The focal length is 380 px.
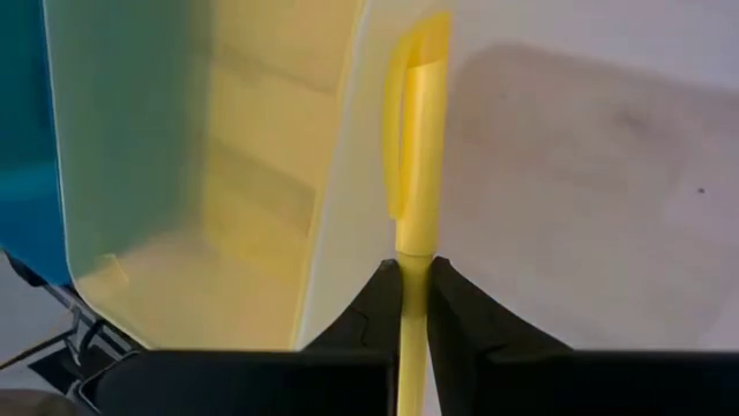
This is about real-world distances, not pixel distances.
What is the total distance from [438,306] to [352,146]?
0.316 feet

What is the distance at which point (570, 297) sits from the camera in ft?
0.452

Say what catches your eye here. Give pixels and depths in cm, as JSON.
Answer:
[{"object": "yellow marker", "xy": [416, 175], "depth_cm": 9.7}]

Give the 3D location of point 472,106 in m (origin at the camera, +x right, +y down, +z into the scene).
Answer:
(0.036, -0.037, 0.134)

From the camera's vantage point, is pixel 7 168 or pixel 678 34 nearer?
pixel 678 34

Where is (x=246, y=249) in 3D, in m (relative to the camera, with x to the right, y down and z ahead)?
(-0.070, 0.022, 0.208)

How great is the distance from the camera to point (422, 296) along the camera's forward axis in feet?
0.322

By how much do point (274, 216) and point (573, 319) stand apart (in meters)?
0.142

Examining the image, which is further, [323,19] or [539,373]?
[323,19]

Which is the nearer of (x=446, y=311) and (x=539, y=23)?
(x=446, y=311)

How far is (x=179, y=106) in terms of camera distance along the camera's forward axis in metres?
0.196

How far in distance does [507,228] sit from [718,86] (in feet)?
0.237

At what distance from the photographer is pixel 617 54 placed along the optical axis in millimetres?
112

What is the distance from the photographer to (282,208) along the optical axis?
0.620 feet

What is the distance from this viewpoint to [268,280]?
8.21 inches

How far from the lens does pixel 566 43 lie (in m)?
0.115

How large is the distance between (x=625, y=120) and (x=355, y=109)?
97mm

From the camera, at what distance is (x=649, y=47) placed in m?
0.108
